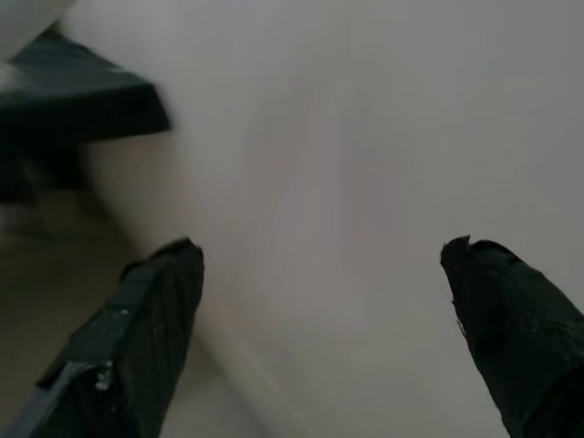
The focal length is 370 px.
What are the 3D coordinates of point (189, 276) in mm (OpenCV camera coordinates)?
(-26, 16, 94)

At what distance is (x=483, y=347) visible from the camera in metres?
0.082

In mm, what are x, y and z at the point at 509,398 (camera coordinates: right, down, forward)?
(43, 37, 73)

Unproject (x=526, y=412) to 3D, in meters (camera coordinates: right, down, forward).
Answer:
(0.043, 0.036, 0.068)

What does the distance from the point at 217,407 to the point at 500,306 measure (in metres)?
1.002

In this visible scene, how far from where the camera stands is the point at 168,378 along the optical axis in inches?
2.97

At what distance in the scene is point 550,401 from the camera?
6.3cm

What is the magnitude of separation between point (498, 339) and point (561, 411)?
0.055 feet

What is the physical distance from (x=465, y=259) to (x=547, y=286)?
2.0 centimetres

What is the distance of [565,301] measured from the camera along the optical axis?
2.74 inches

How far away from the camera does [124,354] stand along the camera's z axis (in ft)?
0.198

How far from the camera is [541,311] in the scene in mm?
68

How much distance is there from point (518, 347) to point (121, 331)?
7.2cm

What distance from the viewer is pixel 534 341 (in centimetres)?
6.6

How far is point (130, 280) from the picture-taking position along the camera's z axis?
3.03 inches

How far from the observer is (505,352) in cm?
7.4
